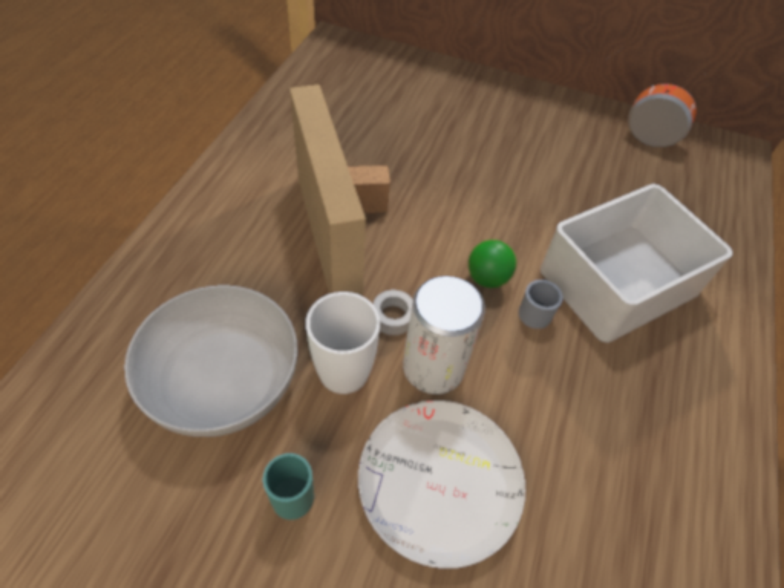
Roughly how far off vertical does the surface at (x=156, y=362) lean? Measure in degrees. approx. 43°
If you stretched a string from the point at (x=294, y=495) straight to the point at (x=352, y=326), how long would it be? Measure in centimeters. approx. 17.1 centimeters
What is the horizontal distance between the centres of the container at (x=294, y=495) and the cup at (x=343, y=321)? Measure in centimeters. approx. 13.9 centimeters
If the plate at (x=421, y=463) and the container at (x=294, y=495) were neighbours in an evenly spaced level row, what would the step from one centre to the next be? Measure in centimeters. approx. 13.8 centimeters
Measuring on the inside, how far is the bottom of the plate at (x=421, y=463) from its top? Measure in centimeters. approx. 1.4 centimeters
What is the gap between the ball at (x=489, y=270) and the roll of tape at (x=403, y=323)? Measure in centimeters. approx. 7.7 centimeters
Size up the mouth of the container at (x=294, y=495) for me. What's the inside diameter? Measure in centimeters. approx. 3.6 centimeters
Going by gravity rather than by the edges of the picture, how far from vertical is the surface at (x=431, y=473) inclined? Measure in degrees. approx. 90°
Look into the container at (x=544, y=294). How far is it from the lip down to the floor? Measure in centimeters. approx. 3.6 centimeters
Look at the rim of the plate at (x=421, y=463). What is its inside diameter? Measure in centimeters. approx. 15.2 centimeters
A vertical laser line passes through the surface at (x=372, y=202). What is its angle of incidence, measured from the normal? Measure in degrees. approx. 90°
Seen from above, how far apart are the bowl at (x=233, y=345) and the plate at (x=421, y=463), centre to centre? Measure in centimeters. approx. 24.4 centimeters
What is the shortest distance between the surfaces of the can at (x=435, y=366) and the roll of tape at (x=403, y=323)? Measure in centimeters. approx. 2.0 centimeters
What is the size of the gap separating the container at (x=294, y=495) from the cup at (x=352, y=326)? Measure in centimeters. approx. 8.6 centimeters
